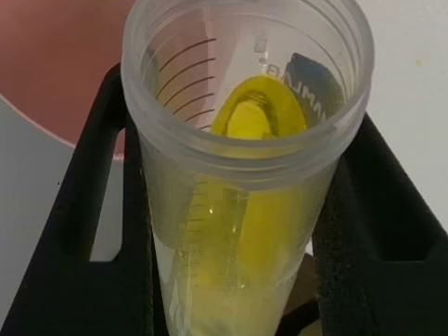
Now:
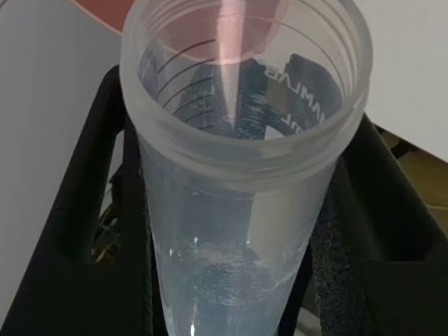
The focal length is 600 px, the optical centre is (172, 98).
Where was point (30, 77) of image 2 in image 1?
out of view
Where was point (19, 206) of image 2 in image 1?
out of view
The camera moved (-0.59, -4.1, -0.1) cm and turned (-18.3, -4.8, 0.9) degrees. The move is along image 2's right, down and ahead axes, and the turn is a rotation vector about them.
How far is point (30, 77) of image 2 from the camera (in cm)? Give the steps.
Same point in image 1: out of view, so can't triangulate
Estimated depth: about 47.2 cm
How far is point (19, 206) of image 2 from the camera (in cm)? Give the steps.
Same point in image 1: out of view, so can't triangulate
Estimated depth: about 52.9 cm
